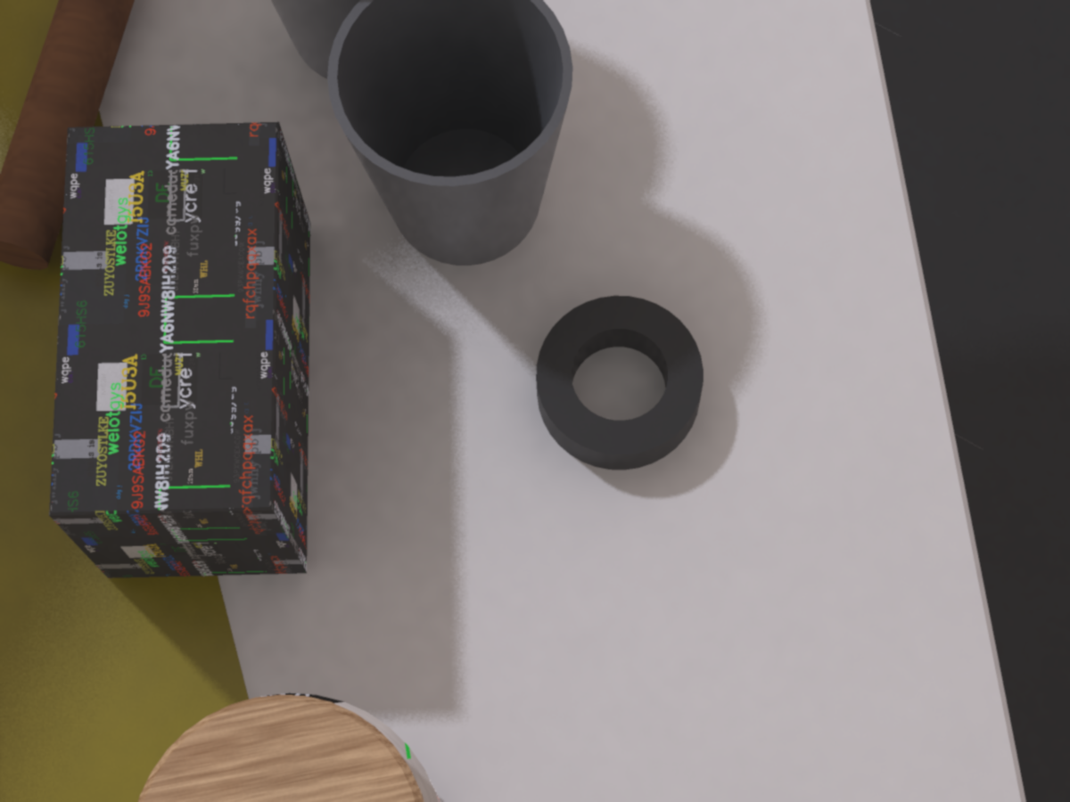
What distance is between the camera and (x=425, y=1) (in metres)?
0.690

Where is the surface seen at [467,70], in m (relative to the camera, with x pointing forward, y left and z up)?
(0.729, 0.023, 0.111)

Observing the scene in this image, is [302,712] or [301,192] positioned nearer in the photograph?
[302,712]

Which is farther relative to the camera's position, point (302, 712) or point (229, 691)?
point (229, 691)

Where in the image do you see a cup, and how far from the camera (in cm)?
[454,116], 75.5 cm

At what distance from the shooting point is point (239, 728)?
59.2 cm

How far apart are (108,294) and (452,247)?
0.124 m

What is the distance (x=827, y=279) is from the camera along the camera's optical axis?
748 mm

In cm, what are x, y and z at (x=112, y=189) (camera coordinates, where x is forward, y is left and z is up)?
(67.0, 13.0, 6.5)

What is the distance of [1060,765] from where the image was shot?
4.607 feet

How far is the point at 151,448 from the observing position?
0.645 meters

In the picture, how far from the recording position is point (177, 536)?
667 millimetres

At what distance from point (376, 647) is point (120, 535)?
98 millimetres

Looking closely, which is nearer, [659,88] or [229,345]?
[229,345]

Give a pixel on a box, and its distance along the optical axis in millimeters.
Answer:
(183, 352), 653 millimeters

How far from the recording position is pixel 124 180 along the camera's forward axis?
2.200 feet

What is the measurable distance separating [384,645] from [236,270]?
137 mm

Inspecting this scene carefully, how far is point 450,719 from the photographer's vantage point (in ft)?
2.314

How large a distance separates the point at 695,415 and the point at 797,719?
10.6 centimetres
